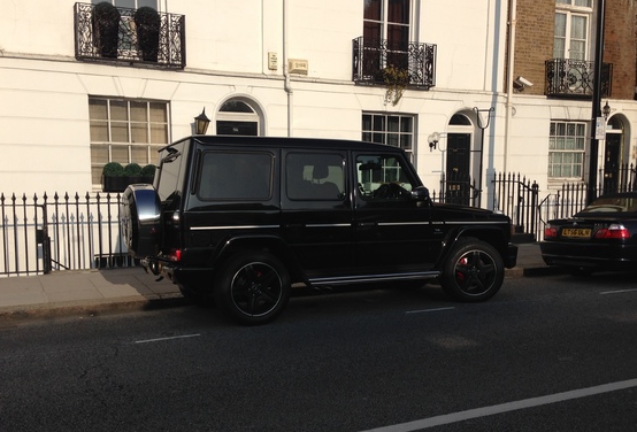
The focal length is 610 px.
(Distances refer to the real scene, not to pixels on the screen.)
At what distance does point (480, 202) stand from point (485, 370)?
10.8 m

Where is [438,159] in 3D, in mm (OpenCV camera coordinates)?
(3051, -1444, 15497)

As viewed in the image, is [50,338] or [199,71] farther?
[199,71]

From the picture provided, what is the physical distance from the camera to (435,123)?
603 inches

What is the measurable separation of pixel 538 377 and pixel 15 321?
632cm

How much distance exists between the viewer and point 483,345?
6170 mm

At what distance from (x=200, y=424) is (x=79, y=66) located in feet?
31.2

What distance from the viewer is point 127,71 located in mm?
12253

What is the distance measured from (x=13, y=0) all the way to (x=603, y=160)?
50.4 feet

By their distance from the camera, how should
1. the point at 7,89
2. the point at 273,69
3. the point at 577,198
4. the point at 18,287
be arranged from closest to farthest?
the point at 18,287
the point at 7,89
the point at 273,69
the point at 577,198

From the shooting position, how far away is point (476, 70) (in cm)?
1567

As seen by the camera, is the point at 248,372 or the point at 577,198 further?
the point at 577,198

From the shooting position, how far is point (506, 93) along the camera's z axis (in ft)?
52.3

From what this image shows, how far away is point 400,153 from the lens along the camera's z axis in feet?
26.3

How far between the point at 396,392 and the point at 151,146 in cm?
953

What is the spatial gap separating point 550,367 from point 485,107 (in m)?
11.5

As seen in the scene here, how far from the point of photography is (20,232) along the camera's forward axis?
463 inches

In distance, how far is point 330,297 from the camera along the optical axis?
9.05 m

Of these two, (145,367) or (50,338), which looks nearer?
(145,367)

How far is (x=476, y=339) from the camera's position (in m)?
6.41

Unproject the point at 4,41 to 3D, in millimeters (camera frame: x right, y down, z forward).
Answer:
(-5742, -3181, 11383)

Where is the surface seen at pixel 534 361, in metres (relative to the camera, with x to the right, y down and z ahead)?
(1.98, 1.34, 5.57)

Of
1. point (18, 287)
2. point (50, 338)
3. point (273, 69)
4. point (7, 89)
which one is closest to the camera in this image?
point (50, 338)
